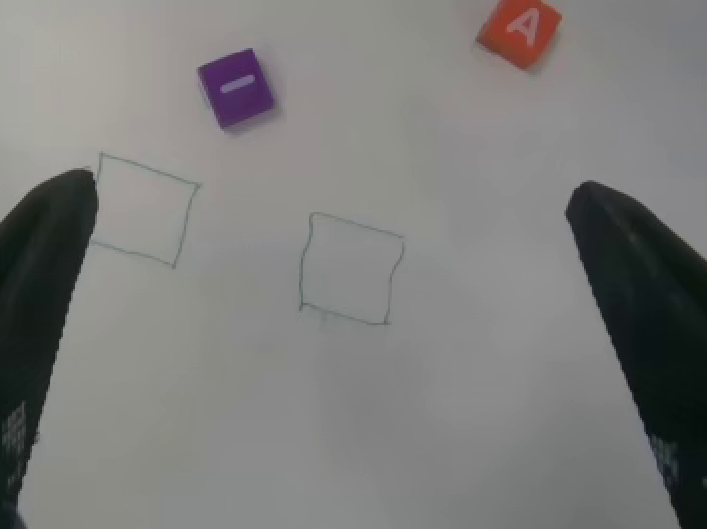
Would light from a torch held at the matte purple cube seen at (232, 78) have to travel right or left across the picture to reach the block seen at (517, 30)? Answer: right
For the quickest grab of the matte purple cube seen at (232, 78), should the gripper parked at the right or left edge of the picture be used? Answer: left
